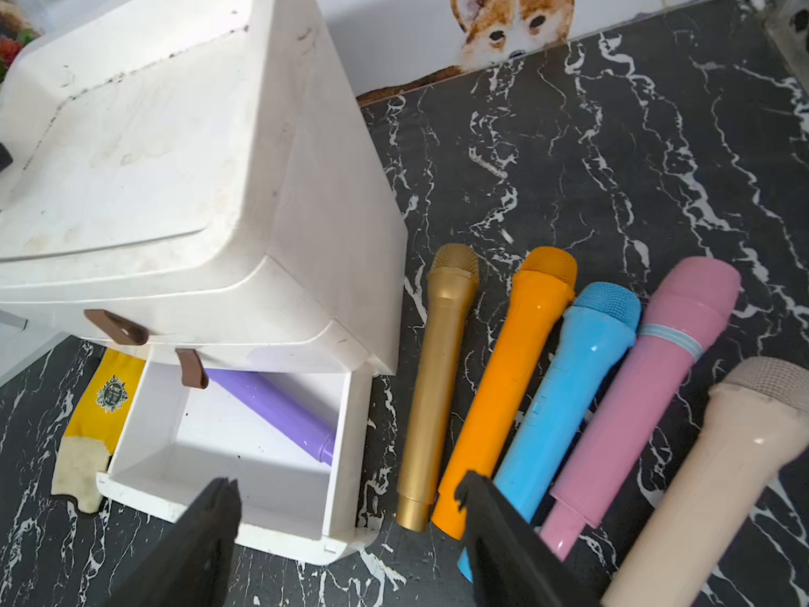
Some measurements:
**Need the left-right offset of the orange microphone at (546, 276) wrt the fingertips. Roughly is fine.**
Right by 15 centimeters.

**Which way is the beige microphone at (768, 404), left or right of the gripper jaws?**
Right.

**How far is the gold microphone at (453, 278) from the end effector fingertips? Roughly is fine.**
26 centimeters.

**How far in front of the end effector tip, along its axis, is the beige microphone at (768, 404)? Roughly is fine.**
11 centimeters.

**I want to know the distance between the gripper fingertips and the partly hidden blue microphone at (600, 321). Roughly is fine.**
26 centimeters.

